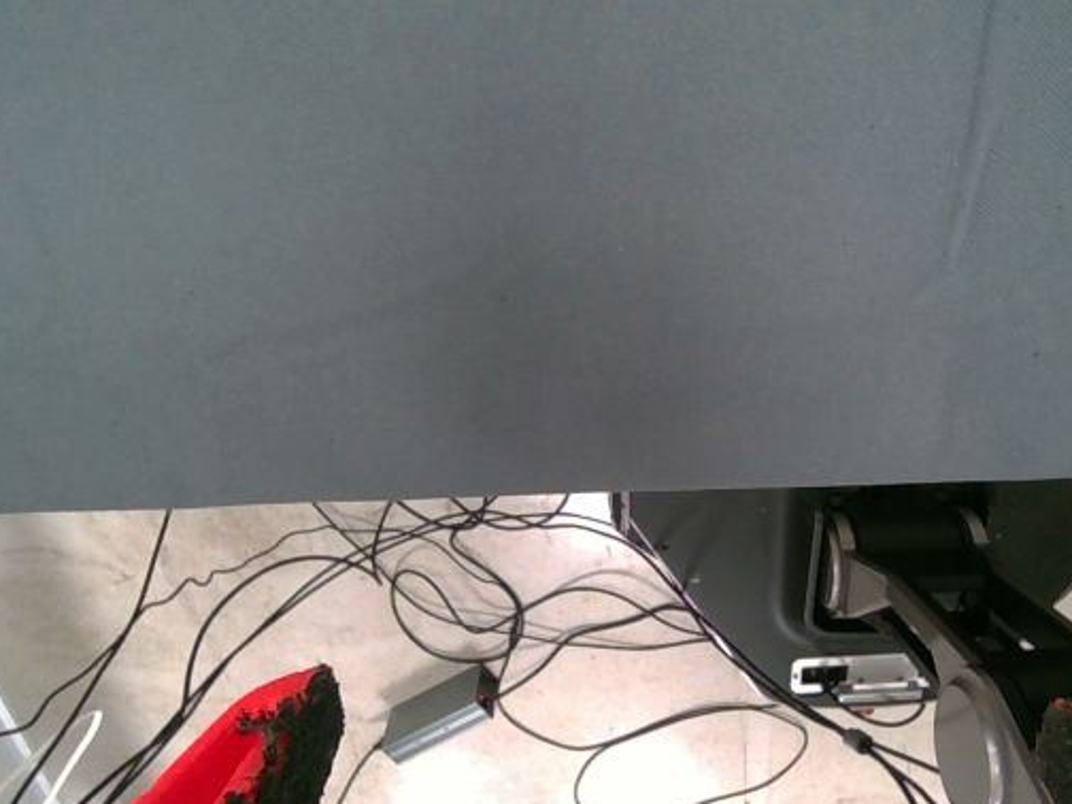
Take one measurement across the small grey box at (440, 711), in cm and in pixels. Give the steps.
Actual span ≈ 21.3 cm
Endpoints: (383, 740), (496, 684)
Span in pixels = √((496 − 383)² + (740 − 684)²) = 126 px
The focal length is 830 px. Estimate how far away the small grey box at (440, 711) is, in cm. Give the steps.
Distance = focal length × actual span ÷ span in pixels = 830 × 21.3 ÷ 126 = 140.3 cm
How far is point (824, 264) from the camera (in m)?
0.230
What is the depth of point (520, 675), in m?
1.421
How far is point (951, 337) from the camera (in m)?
0.242
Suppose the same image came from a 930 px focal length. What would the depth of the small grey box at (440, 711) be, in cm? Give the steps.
Distance = focal length × actual span ÷ span in pixels = 930 × 21.3 ÷ 126 = 157.2 cm
